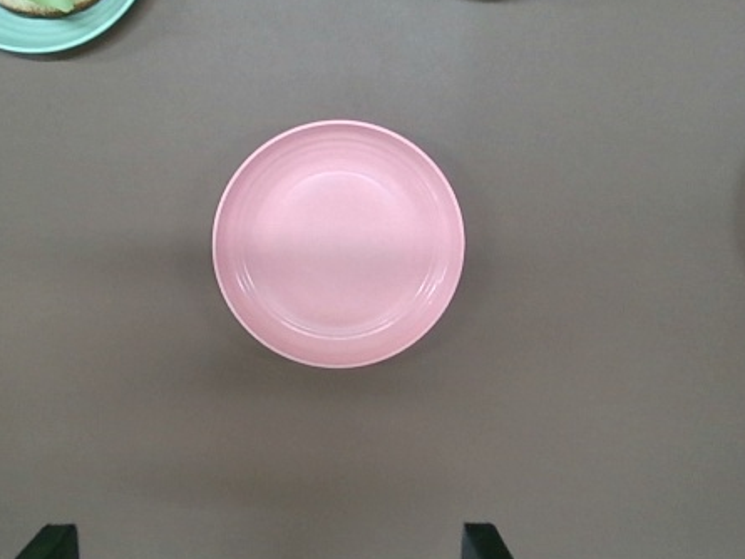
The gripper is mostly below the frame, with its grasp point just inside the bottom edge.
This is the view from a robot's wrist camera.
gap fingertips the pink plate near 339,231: 0.38 m
